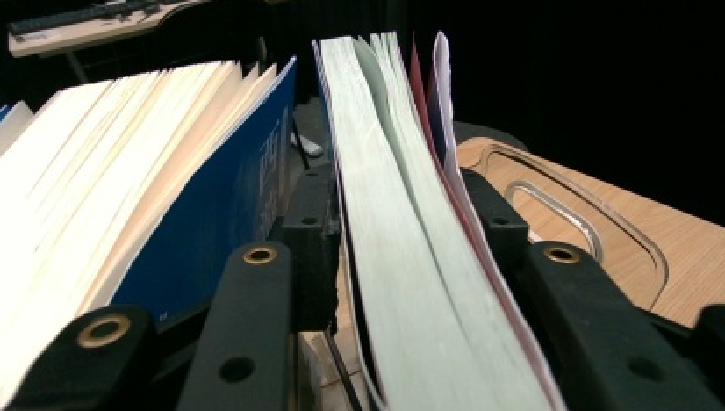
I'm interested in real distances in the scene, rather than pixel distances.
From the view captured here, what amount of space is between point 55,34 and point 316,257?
1.49m

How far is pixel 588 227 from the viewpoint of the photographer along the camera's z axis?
21.6 centimetres

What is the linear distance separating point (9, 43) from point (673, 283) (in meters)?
1.56

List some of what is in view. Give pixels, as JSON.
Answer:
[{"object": "blue-covered book", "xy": [227, 206]}, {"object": "pale-paged book", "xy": [411, 285]}]

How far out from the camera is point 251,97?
0.472 ft

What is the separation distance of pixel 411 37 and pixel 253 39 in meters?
0.63

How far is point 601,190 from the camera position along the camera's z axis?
17.45 inches

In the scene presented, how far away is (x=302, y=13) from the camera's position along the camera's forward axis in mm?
2089

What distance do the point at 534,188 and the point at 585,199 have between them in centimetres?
3.6

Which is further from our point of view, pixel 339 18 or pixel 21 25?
pixel 339 18

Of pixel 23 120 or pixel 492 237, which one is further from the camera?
pixel 23 120

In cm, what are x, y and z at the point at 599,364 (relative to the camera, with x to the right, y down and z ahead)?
(3.1, 2.1, 5.0)

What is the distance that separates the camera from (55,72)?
1.34 meters

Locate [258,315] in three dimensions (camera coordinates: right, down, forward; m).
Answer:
(-0.016, 0.017, 0.059)

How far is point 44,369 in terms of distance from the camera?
50mm

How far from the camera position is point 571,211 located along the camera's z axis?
0.22 meters

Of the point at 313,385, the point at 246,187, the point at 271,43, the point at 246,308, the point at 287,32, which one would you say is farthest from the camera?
the point at 287,32

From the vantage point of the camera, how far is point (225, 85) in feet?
0.48
